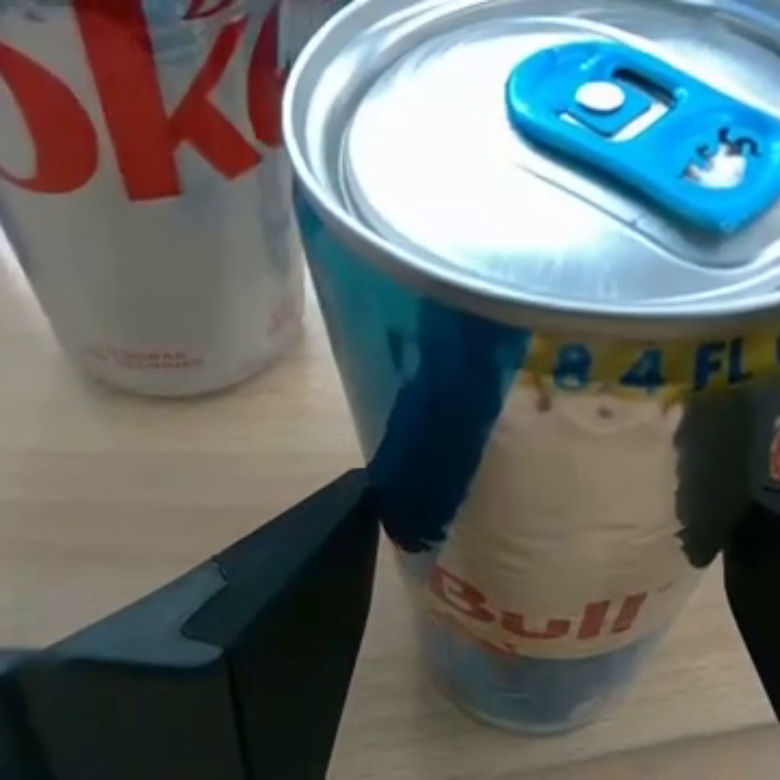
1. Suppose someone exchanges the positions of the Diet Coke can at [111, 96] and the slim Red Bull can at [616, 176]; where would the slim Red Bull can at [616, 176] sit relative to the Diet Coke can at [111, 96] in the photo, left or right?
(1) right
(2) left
(2) left
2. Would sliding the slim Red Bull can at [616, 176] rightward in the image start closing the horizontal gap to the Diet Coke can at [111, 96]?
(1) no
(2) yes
(1) no
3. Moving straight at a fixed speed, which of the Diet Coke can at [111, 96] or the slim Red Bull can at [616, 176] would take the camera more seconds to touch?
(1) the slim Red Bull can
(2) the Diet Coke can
(2) the Diet Coke can
